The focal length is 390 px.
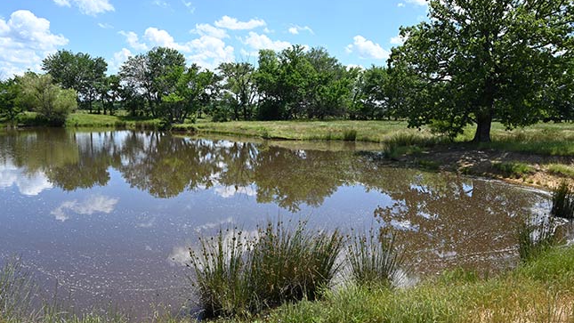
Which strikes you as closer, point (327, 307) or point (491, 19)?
point (327, 307)

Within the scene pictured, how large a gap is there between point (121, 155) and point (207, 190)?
1324cm

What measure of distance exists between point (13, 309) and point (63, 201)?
8.38m

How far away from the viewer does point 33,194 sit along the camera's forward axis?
12659mm

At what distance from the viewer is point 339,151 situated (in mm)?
27214

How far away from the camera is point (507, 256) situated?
753 centimetres

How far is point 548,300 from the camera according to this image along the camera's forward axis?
3.94 meters

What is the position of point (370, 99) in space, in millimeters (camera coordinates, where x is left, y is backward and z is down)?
(-13593, -64019, -10123)

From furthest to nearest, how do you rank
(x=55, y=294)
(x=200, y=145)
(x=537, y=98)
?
(x=200, y=145)
(x=537, y=98)
(x=55, y=294)

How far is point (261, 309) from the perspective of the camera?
5.12m

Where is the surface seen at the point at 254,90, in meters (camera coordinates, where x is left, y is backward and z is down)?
(5.17, -63.35, -11.46)

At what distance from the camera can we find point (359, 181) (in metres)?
16.2

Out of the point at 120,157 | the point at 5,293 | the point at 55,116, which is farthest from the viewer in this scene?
the point at 55,116

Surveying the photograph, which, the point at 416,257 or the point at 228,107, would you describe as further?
the point at 228,107

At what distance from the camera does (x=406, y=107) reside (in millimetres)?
21868

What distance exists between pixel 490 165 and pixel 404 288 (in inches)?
552

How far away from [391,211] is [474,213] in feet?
7.62

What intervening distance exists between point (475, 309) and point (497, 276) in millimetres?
1996

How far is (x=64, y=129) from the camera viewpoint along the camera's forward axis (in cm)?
4912

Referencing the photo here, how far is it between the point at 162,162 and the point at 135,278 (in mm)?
16418

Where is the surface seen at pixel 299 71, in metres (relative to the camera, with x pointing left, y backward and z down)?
(-1.97, -62.48, -14.25)

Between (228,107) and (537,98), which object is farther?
(228,107)

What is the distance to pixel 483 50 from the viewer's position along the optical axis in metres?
18.9
